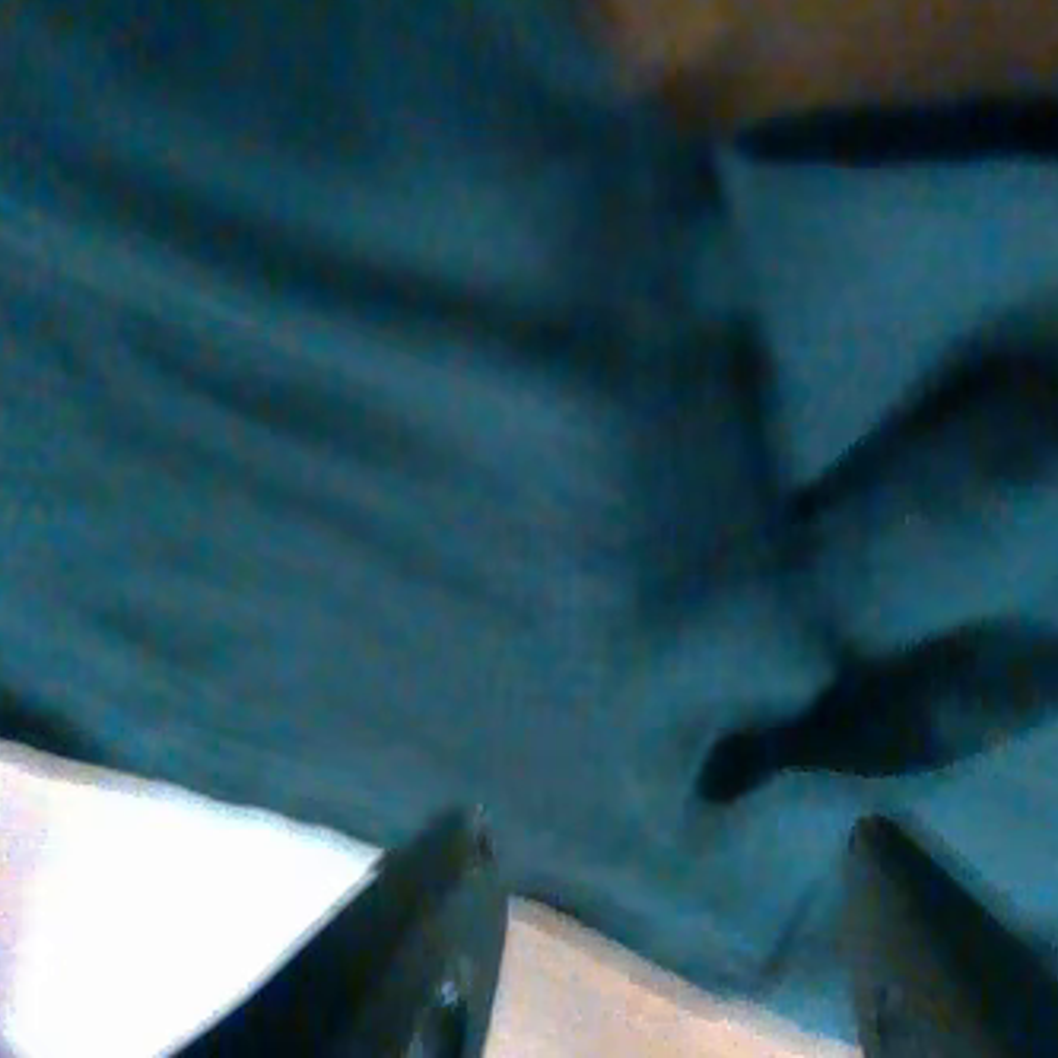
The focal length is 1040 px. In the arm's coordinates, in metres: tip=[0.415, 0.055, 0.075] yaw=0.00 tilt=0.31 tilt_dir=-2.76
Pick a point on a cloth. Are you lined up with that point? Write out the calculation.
Cloth: at (297, 392)
Where the gripper would land: (820, 441)
Error right in the image ≈ -0.097 m
Error up in the image ≈ -0.005 m, ignoring height (the point only appears above the landing spot because of the viewpoint)
Image right, in the arm's axes = (cos(yaw), sin(yaw)) = (cos(0.00), sin(0.00)) = (1.000, 0.000)
Image up, in the arm's axes = (-sin(yaw), cos(yaw)) = (0.000, 1.000)
Move = error right * image right + error up * image up = -0.097 * (1.000, 0.000) + (-0.005) * (0.000, 1.000) = (-0.097, -0.005) m
Goal = tip + move = (0.415, 0.055) + (-0.097, -0.005) = (0.318, 0.050) m
Distance to move = sqrt((-0.097)^2 + (-0.005)^2) = 0.097 m
Lined up (within 0.02 m)? 0.097 >= 0.02, so no
